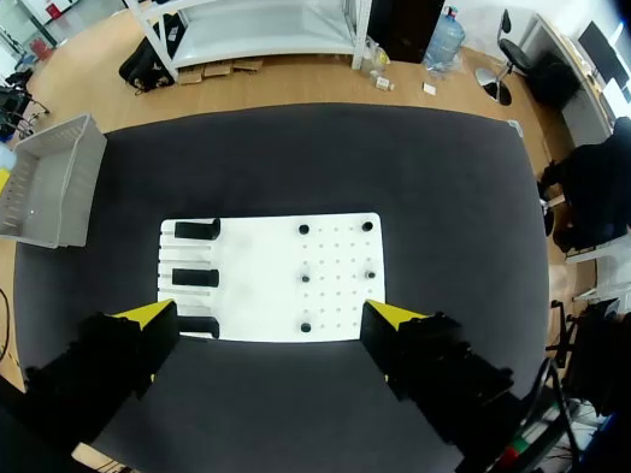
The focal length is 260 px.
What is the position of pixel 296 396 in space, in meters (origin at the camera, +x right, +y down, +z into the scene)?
(-0.016, 0.209, 0.285)

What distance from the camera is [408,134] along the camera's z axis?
36.0 cm

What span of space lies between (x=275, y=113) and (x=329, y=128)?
87 millimetres

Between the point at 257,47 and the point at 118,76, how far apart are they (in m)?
1.209

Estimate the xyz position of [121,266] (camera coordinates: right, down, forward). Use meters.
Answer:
(-0.285, 0.052, 0.297)

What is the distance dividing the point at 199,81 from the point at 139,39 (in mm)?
1175

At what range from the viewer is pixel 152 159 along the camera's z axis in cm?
33.3

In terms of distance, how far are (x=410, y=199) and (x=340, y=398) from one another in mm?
285

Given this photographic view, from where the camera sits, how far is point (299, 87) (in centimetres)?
120.9

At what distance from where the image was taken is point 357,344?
301 mm

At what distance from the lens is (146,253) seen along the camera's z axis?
12.02 inches

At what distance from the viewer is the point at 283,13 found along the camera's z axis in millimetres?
1151

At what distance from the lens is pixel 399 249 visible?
0.326m

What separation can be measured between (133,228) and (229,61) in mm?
1378

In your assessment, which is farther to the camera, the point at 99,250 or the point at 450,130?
the point at 450,130

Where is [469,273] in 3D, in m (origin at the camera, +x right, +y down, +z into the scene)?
(0.228, 0.058, 0.324)

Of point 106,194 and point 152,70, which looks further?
point 152,70

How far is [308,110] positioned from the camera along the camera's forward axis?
0.359 metres

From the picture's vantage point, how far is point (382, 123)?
0.361m

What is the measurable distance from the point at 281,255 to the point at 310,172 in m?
0.119

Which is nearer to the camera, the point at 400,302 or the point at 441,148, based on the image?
the point at 400,302
